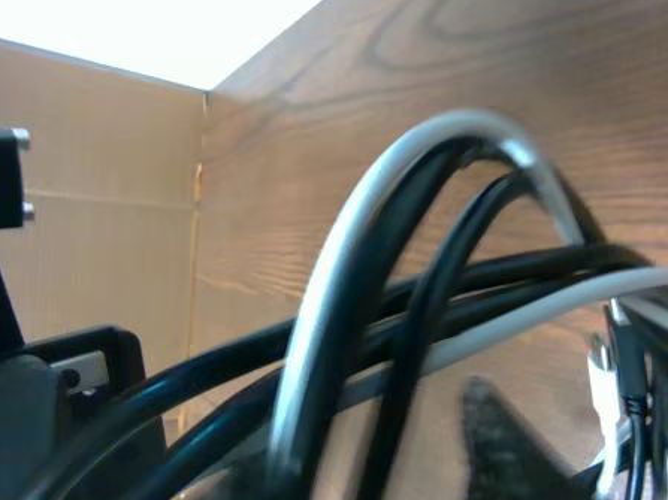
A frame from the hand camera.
Is the point at (317, 396) set back farther from the camera than the point at (368, 85)? Write 1 for yes and 0 for no.
0
Is the point at (108, 330) set back farther from the camera than the point at (443, 82)? Write 1 for yes and 0 for no.
0
Is the point at (307, 412) set back farther from the camera than the point at (552, 326)? Write 1 for yes and 0 for no.
0
